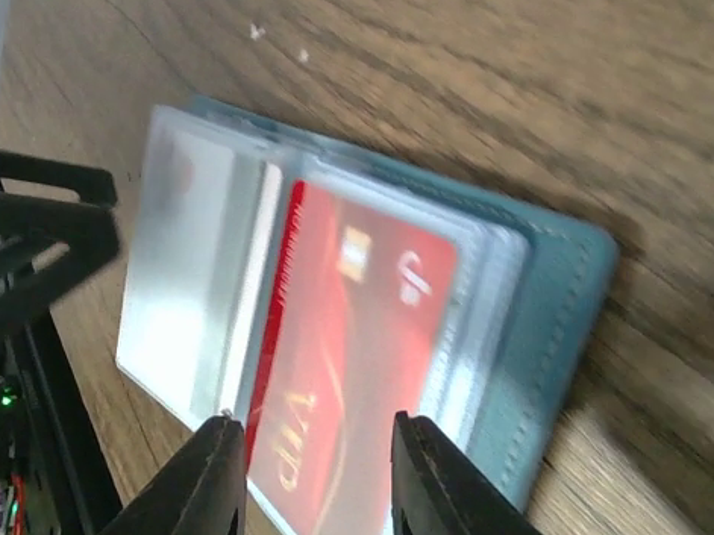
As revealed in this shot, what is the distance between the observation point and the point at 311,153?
0.150 metres

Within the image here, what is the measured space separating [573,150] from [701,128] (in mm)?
20

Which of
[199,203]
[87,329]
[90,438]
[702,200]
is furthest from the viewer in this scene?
[90,438]

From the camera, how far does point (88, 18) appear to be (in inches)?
11.70

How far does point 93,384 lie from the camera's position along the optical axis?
0.293 metres

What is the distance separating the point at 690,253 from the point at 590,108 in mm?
30

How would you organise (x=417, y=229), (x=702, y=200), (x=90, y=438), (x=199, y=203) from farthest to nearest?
(x=90, y=438) → (x=199, y=203) → (x=417, y=229) → (x=702, y=200)

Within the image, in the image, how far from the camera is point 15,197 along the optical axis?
145 millimetres

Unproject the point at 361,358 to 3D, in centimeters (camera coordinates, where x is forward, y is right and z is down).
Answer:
(13.1, 0.1, 2.0)

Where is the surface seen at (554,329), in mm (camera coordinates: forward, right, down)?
(106, 34, 11)

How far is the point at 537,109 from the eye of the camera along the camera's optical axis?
4.48 inches

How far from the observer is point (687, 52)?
0.313 ft

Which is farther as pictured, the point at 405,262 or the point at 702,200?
the point at 405,262

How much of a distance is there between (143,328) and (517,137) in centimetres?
14.1

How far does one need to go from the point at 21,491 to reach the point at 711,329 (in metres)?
0.379

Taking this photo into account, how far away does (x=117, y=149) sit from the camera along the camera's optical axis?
267 millimetres

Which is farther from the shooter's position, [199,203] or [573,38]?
[199,203]

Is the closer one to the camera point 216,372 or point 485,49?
point 485,49

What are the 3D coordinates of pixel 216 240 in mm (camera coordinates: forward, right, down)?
(168, -41, -8)

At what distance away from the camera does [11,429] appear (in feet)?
1.120

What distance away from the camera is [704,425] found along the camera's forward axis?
9.6 centimetres

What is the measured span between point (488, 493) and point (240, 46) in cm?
16.4
